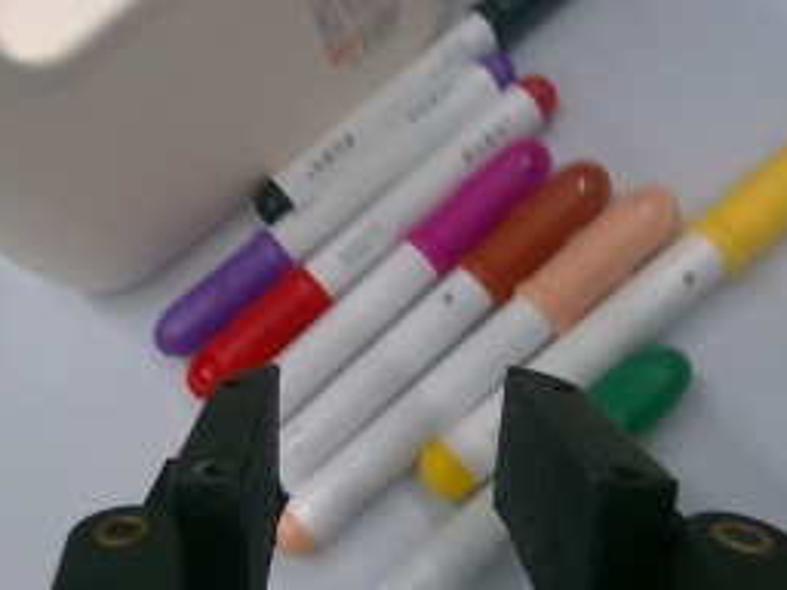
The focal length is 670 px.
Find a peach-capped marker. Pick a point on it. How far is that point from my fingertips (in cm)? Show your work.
Where the fingertips would meet: pixel (378, 421), depth ≈ 11.2 cm
Peach-capped marker: pixel (601, 256), depth ≈ 16.6 cm
Ahead = object depth - fingertip depth = 16.6 - 11.2 = 5.4 cm
Right of the fingertips ≈ 6.0 cm
Down from the fingertips ≈ -3.7 cm
Total distance = sqrt(ahead^2 + right^2 + down^2) = sqrt(5.4^2 + 6.0^2 + (-3.7)^2) = 8.9 cm
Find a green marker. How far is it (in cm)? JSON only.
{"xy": [640, 388], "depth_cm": 15.3}
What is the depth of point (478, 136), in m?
0.186
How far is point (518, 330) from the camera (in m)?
0.167
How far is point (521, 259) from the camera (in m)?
0.172
